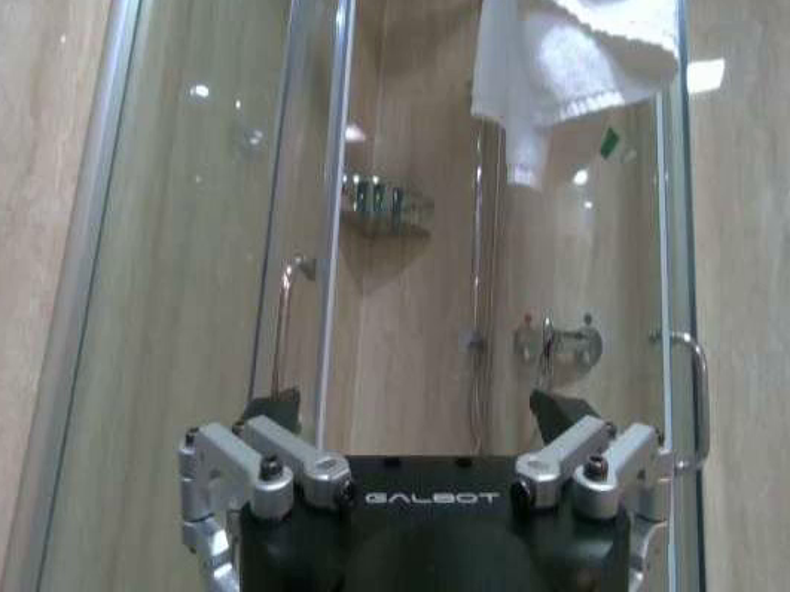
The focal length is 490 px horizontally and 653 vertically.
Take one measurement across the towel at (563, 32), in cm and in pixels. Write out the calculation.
Real size ≈ 24.0 cm
Edges: (479, 32), (676, 32)
Apparent size = 676 - 479 = 197 px
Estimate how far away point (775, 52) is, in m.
1.105
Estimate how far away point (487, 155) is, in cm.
137.3
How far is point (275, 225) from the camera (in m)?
0.586
